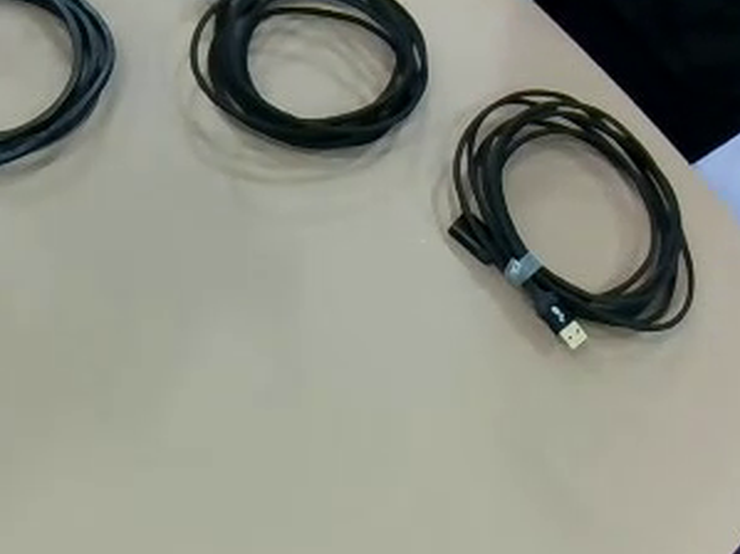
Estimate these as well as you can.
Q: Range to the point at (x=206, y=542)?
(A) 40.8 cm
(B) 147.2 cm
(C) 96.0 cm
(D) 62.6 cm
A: (A) 40.8 cm
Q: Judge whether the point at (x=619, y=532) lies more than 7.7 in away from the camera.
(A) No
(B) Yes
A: (B) Yes
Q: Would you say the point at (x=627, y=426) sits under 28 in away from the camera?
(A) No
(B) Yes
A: (B) Yes
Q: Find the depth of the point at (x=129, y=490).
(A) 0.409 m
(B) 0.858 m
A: (A) 0.409 m
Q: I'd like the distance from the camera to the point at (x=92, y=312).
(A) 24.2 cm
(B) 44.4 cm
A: (B) 44.4 cm
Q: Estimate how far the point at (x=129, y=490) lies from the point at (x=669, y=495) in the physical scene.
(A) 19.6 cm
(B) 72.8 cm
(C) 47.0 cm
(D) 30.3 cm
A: (D) 30.3 cm
